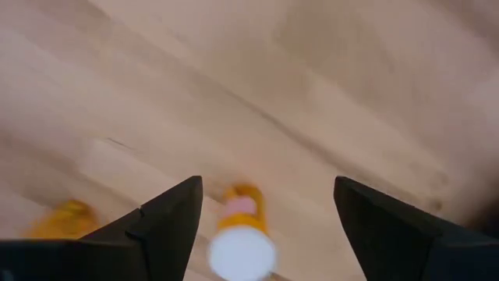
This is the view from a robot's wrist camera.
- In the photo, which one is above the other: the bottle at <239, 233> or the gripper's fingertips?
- the gripper's fingertips
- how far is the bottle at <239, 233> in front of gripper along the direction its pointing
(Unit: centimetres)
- 3.6 cm
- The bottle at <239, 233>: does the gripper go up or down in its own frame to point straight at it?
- down
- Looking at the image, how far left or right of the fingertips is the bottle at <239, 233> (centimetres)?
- left: 1.6 cm
